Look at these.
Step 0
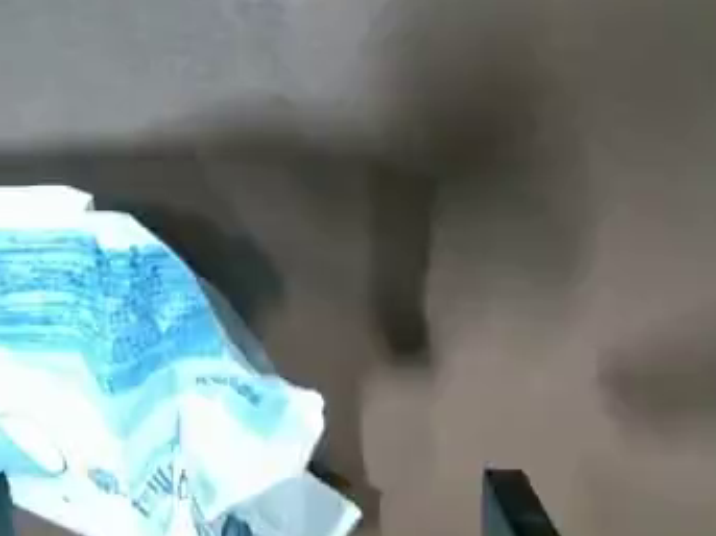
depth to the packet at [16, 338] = 18.8 centimeters.
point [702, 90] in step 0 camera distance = 11.4 centimeters.
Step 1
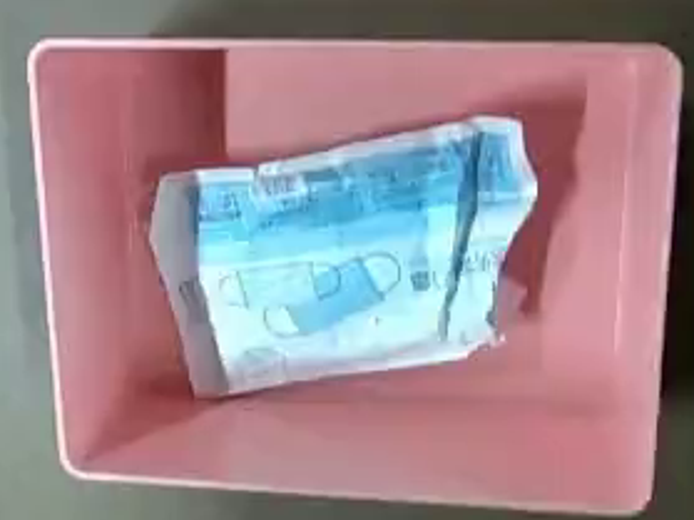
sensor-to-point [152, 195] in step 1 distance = 59.2 centimeters.
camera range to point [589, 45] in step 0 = 11.6 centimeters.
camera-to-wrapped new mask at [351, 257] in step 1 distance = 57.1 centimeters.
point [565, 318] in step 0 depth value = 15.0 centimeters.
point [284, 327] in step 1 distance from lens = 59.5 centimeters.
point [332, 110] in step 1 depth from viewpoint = 57.5 centimeters.
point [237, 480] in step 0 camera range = 17.9 centimeters.
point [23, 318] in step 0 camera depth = 18.3 centimeters.
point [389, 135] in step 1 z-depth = 57.2 centimeters.
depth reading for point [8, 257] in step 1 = 63.6 centimeters.
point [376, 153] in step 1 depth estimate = 56.1 centimeters.
